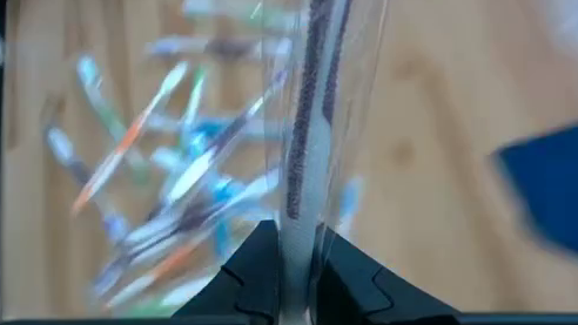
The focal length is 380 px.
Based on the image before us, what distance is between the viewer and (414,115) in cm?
34.2

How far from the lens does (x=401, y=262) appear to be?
1.024 feet

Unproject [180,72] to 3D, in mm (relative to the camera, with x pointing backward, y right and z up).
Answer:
(-407, -117, 97)

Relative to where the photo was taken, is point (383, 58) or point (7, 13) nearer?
point (383, 58)

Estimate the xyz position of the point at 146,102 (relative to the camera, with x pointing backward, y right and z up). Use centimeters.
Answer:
(-40.7, -15.5, 6.5)

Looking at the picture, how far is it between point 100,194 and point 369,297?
1.263 feet

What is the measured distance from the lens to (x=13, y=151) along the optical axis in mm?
435

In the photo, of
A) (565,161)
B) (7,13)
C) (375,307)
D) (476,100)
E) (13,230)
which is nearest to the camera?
(375,307)

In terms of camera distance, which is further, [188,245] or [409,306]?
[188,245]

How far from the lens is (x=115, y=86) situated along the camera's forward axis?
0.423 metres

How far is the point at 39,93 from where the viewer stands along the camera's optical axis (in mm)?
450

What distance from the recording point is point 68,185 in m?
0.402

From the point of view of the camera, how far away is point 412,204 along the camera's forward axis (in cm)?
32.2

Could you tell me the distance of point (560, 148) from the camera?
0.307m

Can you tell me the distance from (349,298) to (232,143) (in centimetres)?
29.9

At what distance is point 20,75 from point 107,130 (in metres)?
0.174

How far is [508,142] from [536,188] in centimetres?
4.1

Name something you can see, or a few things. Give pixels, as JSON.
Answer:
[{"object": "wrapped toothbrush", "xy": [308, 143]}]
